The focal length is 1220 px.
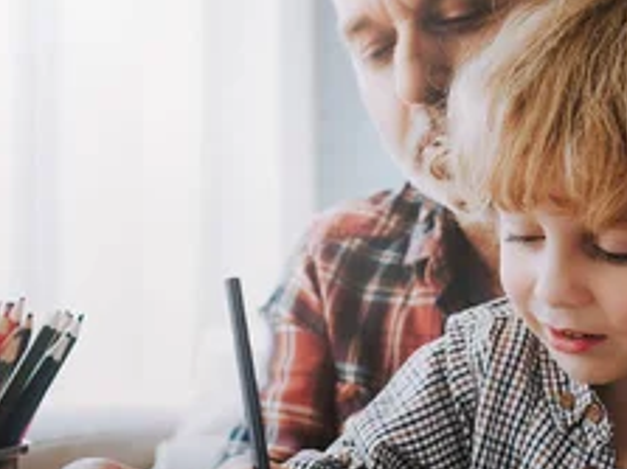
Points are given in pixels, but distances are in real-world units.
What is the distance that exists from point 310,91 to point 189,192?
0.38 m

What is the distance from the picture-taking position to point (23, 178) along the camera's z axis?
2.33 m

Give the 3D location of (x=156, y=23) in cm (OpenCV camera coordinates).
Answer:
(-33, -45, 272)

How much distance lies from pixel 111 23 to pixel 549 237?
78.6 inches

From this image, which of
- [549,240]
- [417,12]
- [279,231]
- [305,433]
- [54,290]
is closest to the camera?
[549,240]

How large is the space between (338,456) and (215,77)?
217cm

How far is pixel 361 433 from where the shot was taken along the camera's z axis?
2.55ft

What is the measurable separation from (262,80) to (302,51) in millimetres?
112

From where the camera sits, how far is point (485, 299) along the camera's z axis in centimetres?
105

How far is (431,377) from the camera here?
81 centimetres

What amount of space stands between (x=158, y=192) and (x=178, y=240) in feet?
0.40

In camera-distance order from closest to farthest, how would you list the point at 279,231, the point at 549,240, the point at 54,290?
the point at 549,240, the point at 54,290, the point at 279,231

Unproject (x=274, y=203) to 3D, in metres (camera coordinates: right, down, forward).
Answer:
(-0.09, -0.07, 2.91)

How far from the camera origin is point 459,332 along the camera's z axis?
0.84m

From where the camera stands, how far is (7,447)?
640mm

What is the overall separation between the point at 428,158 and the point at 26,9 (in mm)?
1381

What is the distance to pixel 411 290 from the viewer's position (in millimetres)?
1067

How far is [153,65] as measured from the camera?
2.72 metres

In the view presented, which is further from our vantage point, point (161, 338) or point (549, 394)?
point (161, 338)

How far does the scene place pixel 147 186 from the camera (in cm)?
273

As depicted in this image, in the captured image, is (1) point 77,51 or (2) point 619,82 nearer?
(2) point 619,82

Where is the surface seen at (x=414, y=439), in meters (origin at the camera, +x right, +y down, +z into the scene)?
(0.06, 0.13, 0.78)
